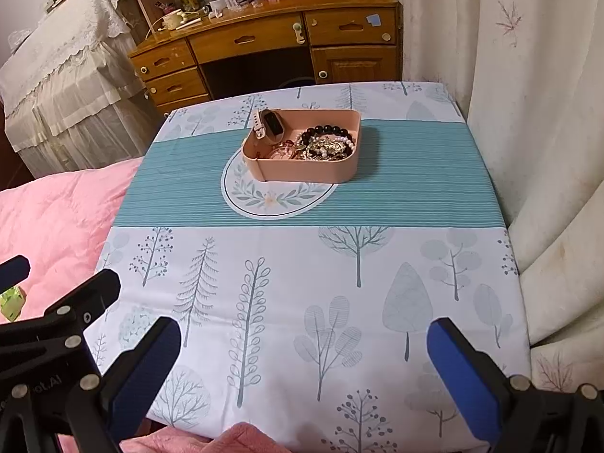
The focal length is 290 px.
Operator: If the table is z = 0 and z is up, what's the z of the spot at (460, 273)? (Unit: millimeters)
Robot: 0mm
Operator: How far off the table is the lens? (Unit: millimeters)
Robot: 328mm
